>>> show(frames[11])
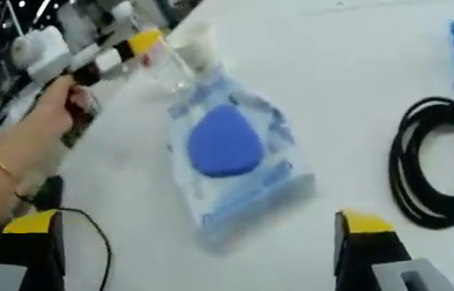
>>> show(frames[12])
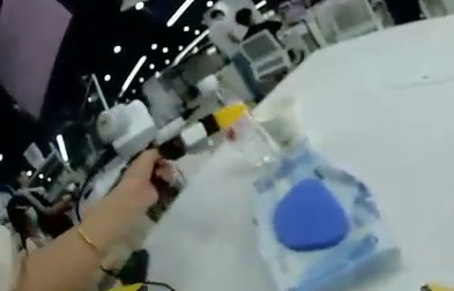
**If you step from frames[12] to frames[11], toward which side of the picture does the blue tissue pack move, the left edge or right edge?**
left edge

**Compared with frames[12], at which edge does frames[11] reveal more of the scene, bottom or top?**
bottom

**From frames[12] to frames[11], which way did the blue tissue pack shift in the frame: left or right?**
left

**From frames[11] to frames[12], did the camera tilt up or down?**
up

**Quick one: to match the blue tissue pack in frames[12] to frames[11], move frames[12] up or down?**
up

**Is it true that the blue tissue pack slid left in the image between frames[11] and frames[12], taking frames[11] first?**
no

